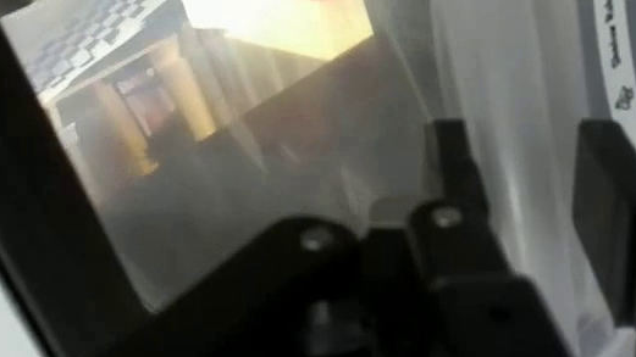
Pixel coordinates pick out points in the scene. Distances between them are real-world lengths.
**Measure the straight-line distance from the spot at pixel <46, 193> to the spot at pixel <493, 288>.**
Around 3.2 inches.

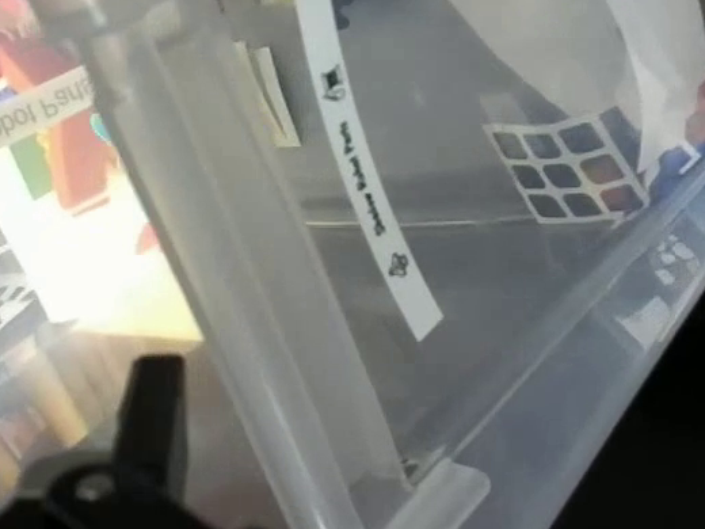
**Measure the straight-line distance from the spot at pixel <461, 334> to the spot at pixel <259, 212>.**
Around 3.6 inches.

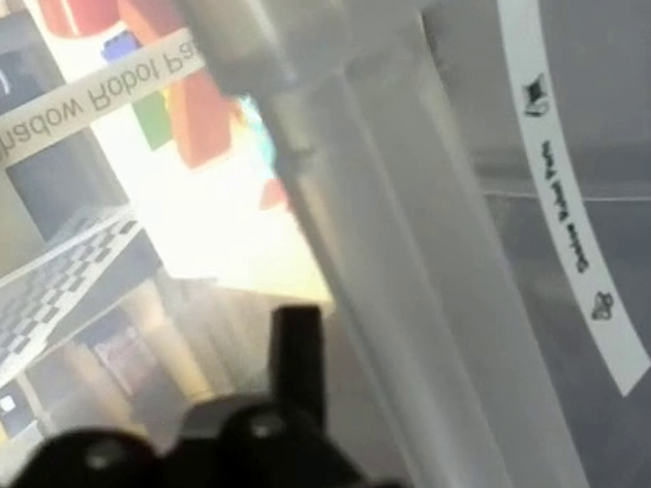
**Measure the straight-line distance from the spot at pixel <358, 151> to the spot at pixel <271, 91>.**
Around 0.6 inches.

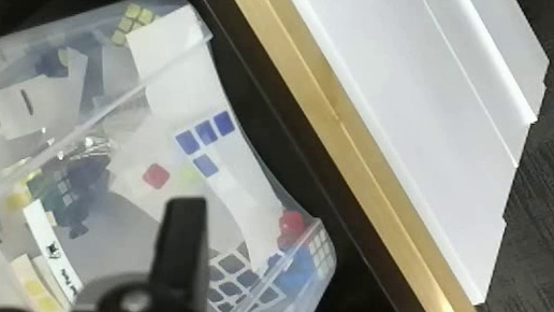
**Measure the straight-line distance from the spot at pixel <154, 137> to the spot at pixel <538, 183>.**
Around 45.2 inches.

